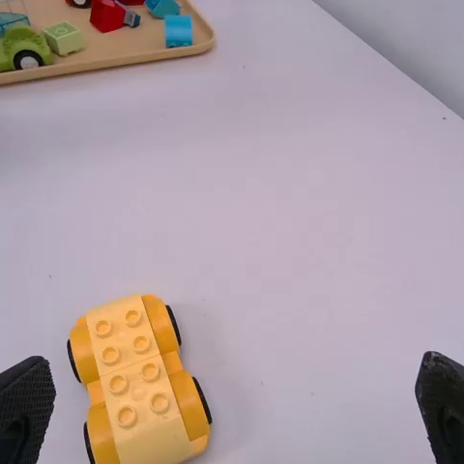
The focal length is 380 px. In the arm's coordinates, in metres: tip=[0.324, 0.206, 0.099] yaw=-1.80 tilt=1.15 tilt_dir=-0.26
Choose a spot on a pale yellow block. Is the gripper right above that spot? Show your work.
Pale yellow block: pixel (149, 430)
Going straight down, the gripper lands: below the image
Gap right in the image ≈ -0.033 m
Gap up in the image ≈ 0.009 m
Image right, in the arm's axes = (cos(yaw), sin(yaw)) = (cos(-1.80), sin(-1.80)) = (-0.227, -0.974)
Image up, in the arm's axes = (-sin(yaw), cos(yaw)) = (0.974, -0.227)
Move = gap right * image right + gap up * image up = -0.033 * (-0.227, -0.974) + 0.009 * (0.974, -0.227) = (0.016, 0.030) m
Target = tip + move = (0.324, 0.206) + (0.016, 0.030) = (0.340, 0.236) m
Length of the move = sqrt(0.016^2 + 0.030^2) = 0.034 m
Lined up (within 0.02 m)? 0.034 >= 0.02, so no
